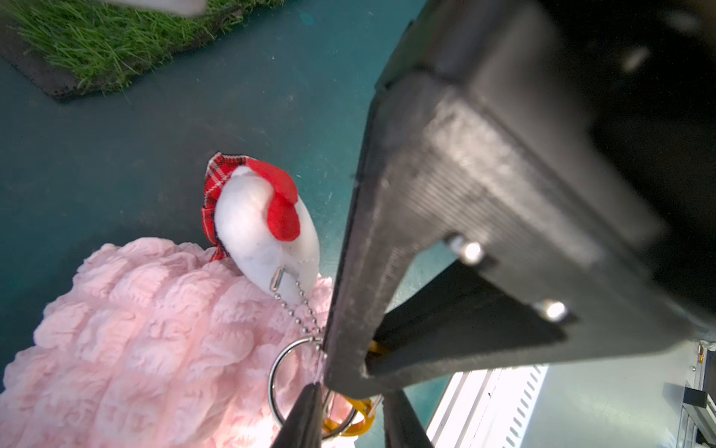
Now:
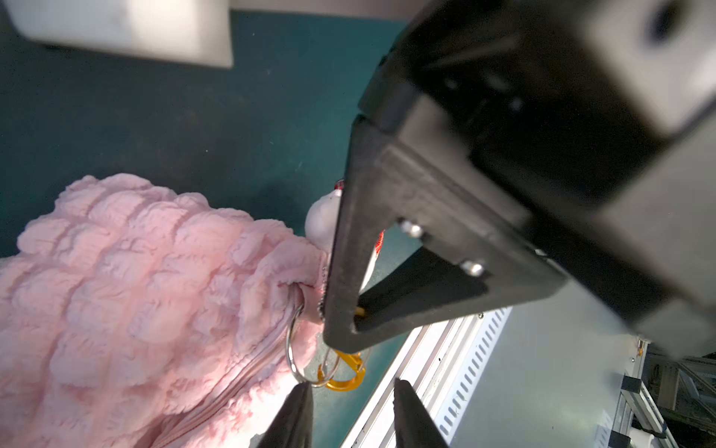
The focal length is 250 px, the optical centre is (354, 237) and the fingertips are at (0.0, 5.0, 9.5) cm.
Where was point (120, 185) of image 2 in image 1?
[141, 253]
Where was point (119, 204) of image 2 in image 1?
[143, 280]
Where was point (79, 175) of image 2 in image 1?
[98, 242]
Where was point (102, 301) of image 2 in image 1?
[135, 404]
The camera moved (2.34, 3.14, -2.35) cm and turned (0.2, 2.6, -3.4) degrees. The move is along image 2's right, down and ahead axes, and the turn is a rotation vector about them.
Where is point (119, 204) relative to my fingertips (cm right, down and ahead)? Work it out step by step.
Match in image 1: (143, 280)
Lens distortion: small
Corrected for the turn = (143, 280) rotated by (-0.2, -2.6, 3.4) degrees = (120, 269)
Parallax in y = 269 - 204 = 65 px
Pixels from centre = 269 - 237 = 32 px
Depth = (focal length * move down - pixels from centre * move ahead) / parallax = (250 * 3.14 - 32 * (-2.35)) / 65 = (785 - (-75.2)) / 65 = 860.2 / 65 = 13.2 cm
Right of the camera = (x - centre x) * depth / focal length = (119 - 354) * 13.2 / 250 = -12.4 cm
Down from the camera = (y - centre y) * depth / focal length = (204 - 237) * 13.2 / 250 = -1.7 cm
From the fingertips = (right, down, depth) - fingertips = (-12.4, -1.7, 13.2) - (0.0, 5.0, 9.5) = (-12.4, -6.7, 3.7) cm
Would closing now pinch that exact spot? no
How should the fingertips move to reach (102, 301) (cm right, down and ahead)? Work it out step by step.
Match in image 1: (135, 404)
Lens distortion: small
Corrected for the turn = (135, 404) rotated by (-0.2, -2.6, 3.4) degrees = (103, 398)
Parallax in y = 398 - 301 = 97 px
Pixels from centre = 398 - 237 = 161 px
Depth = (focal length * move down - pixels from centre * move ahead) / parallax = (250 * 3.14 - 161 * (-2.35)) / 97 = (785 - (-378.35)) / 97 = 1163.35 / 97 = 12.0 cm
Right of the camera ~ -12.1 cm
Down from the camera ~ 2.9 cm
From the fingertips = (right, down, depth) - fingertips = (-12.1, 2.9, 12.0) - (0.0, 5.0, 9.5) = (-12.1, -2.1, 2.5) cm
Would closing now pinch that exact spot? no
